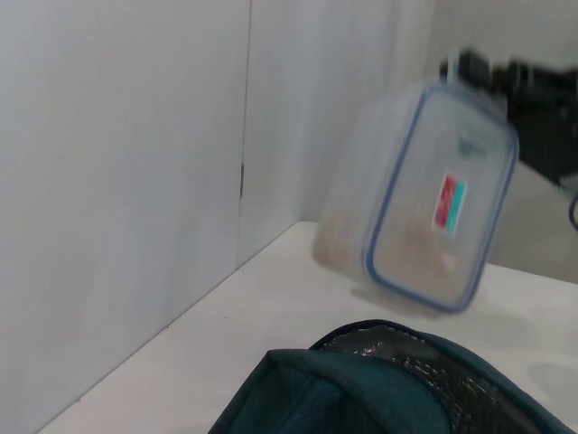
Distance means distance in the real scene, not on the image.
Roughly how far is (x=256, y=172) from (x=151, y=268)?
218mm

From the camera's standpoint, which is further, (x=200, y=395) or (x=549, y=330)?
(x=549, y=330)

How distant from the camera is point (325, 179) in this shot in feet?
3.222

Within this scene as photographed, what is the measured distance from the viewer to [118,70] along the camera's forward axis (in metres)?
0.425

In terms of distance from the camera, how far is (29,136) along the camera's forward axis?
0.364 m

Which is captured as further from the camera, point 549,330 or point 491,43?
point 491,43

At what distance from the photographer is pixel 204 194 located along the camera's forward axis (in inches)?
23.42

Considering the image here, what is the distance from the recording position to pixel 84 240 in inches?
17.24

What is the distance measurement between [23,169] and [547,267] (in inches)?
64.11

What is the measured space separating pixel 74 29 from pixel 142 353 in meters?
0.316

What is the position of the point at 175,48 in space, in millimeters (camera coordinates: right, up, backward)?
(-94, 150, -483)

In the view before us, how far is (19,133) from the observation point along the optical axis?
0.357 m

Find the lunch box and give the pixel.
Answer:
(433,200)

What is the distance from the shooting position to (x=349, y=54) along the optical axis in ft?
3.036

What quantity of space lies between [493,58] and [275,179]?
1046 millimetres

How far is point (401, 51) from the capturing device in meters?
1.260

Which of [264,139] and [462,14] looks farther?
[462,14]

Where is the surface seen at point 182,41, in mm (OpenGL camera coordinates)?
(-89, 158, -491)
